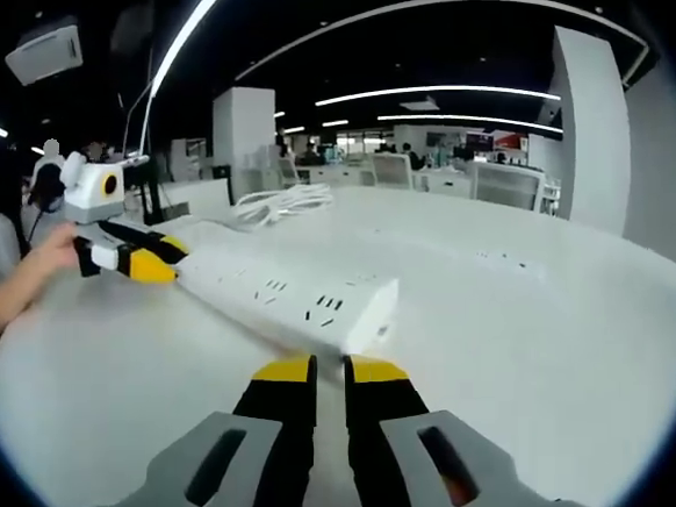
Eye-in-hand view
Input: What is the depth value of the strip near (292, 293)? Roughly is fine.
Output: Its depth is about 7 in.
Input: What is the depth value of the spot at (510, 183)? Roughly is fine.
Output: Its depth is about 42 in.
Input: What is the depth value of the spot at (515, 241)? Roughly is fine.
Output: Its depth is about 13 in.
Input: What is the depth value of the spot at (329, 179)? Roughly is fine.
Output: Its depth is about 109 in.
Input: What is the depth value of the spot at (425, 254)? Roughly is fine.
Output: Its depth is about 12 in.
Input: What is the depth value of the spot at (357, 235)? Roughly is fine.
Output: Its depth is about 15 in.
